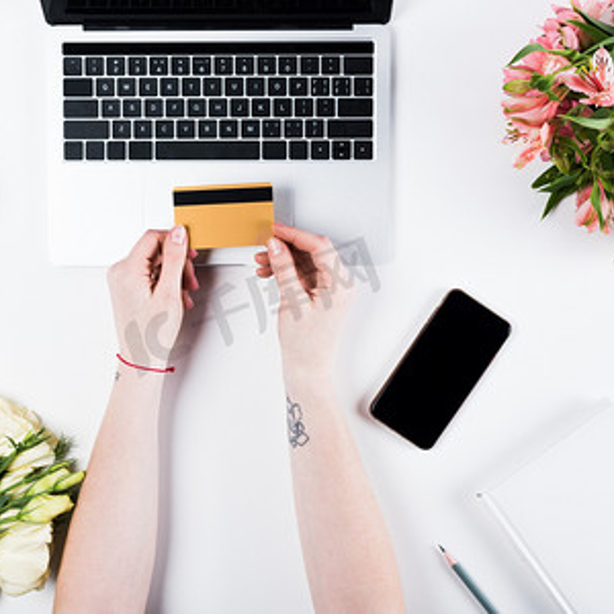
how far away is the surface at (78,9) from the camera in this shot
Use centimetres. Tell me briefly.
79.9 cm.
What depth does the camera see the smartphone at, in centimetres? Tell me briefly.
83.3 cm.
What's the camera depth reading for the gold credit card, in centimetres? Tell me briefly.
79.8 cm, roughly.
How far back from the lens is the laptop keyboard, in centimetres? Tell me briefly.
Approximately 81.4 cm.
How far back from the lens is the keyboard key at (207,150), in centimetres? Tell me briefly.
Close to 81.5 cm.
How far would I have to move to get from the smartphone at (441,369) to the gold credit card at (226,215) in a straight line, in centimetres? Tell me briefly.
Roughly 24.2 cm in a straight line.
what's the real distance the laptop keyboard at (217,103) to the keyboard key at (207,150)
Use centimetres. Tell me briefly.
Somewhere around 4.3 cm.
